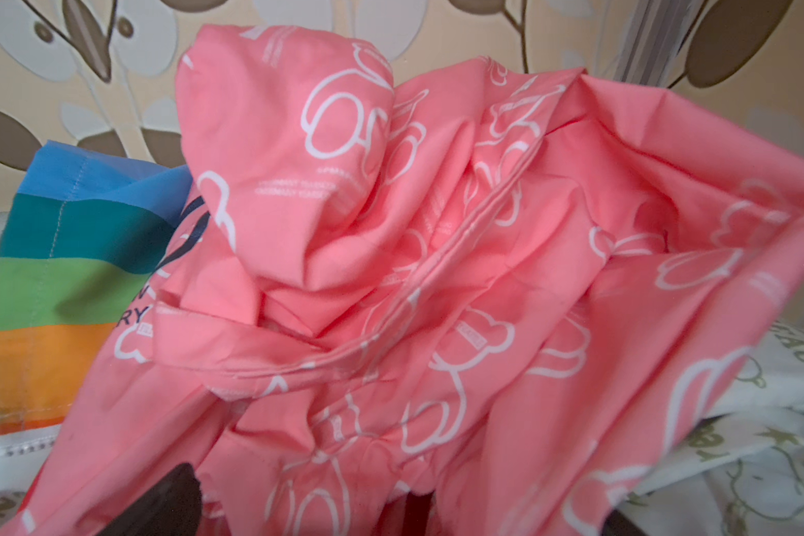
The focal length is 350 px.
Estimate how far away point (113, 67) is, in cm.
39.0
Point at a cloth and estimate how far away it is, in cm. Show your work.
Pixel: (96, 206)
Edges: (13, 449), (115, 157)
Size in the image = √((115 - 13)² + (449 - 157)²) = 309 px
True size ≈ 15.1 cm
Depth = focal length × true size / size in the image = 350 × 15.1 / 309 = 17.1 cm
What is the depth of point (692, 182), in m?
0.111
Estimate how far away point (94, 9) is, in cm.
36.0
